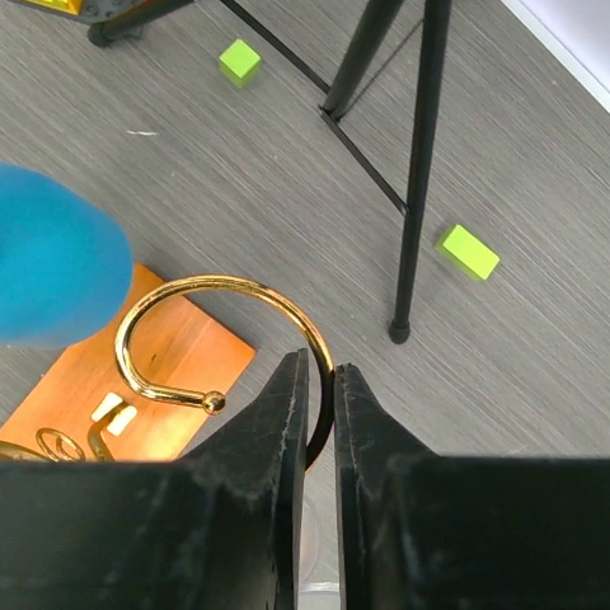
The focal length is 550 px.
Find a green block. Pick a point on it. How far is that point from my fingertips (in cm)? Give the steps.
Where the fingertips would meet: at (320, 369), depth ~ 14.9 cm
Green block: at (461, 248), depth ~ 48.2 cm
Forward = object depth - fingertip depth = 48.2 - 14.9 = 33.3 cm
Right of the fingertips ~ 11.7 cm
Down from the fingertips ~ -6.8 cm
Total distance = sqrt(forward**2 + right**2 + down**2) = sqrt(33.3**2 + 11.7**2 + (-6.8)**2) = 35.9 cm
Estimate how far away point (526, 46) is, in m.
0.53
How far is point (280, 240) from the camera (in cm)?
47.9
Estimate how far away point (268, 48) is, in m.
0.48
